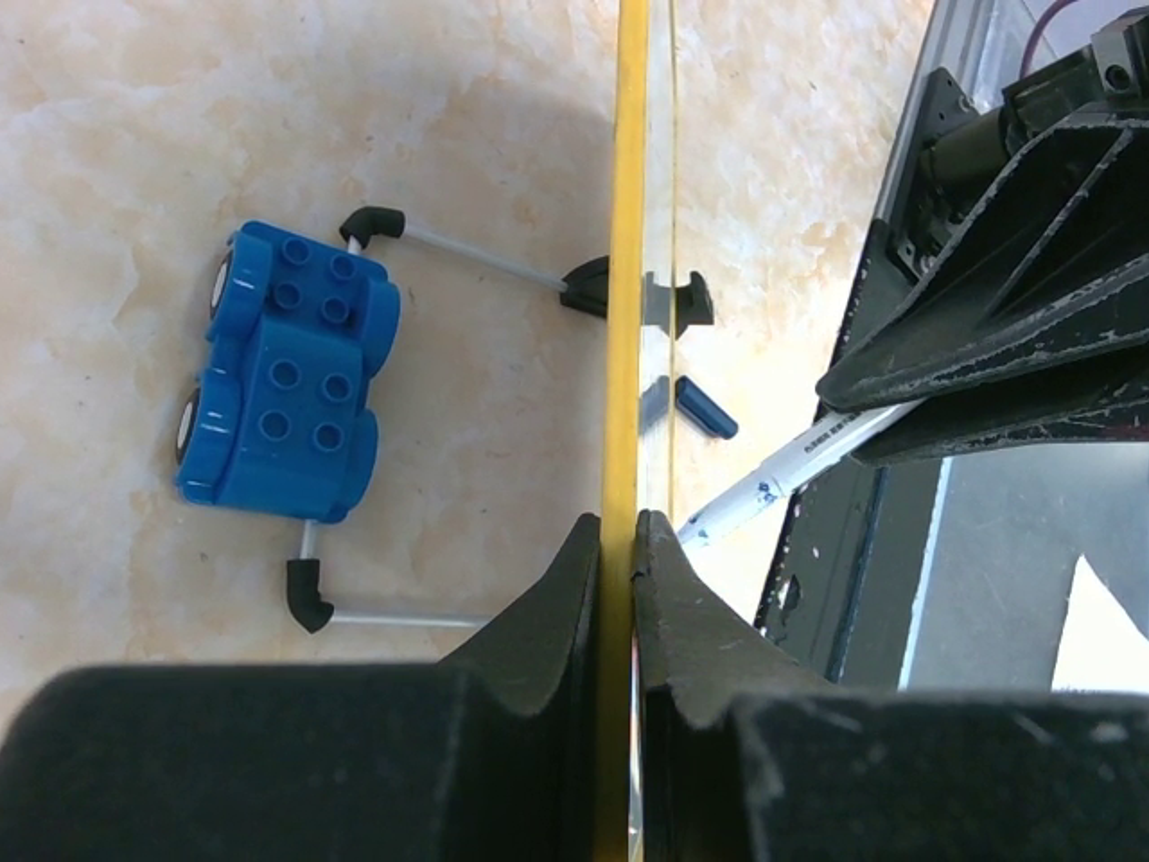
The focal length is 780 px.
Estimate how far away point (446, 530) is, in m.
0.302
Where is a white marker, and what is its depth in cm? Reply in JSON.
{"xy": [846, 430], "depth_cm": 17.3}
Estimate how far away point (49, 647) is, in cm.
22.1
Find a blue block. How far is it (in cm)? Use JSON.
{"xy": [275, 422], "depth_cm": 23.5}
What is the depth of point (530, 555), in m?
0.324
